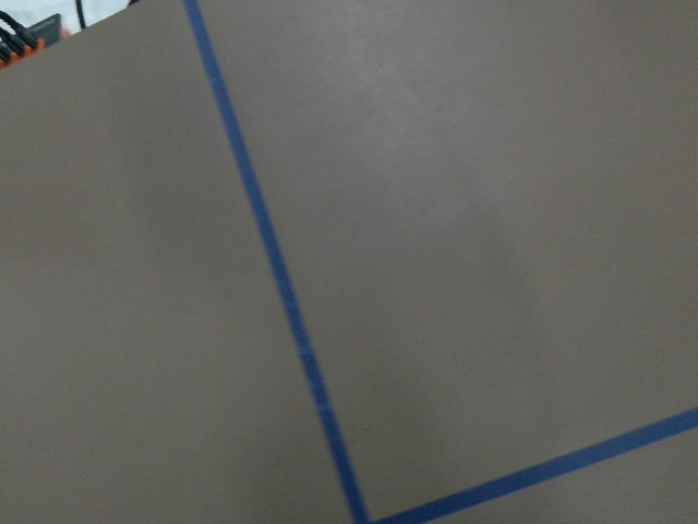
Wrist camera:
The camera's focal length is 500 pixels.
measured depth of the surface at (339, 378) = 31.9cm
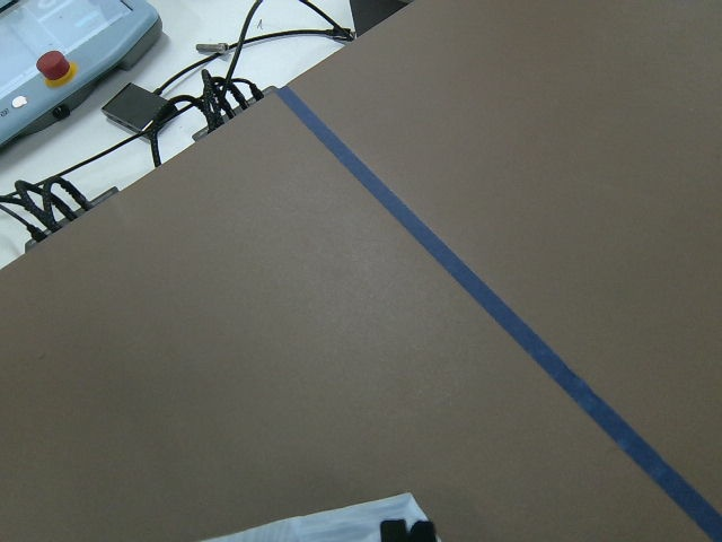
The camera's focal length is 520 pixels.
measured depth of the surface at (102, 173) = 52.0cm
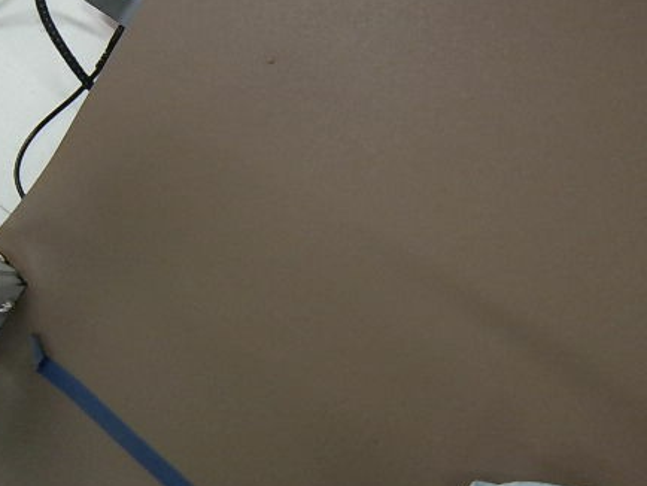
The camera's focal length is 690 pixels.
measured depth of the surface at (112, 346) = 33.2cm
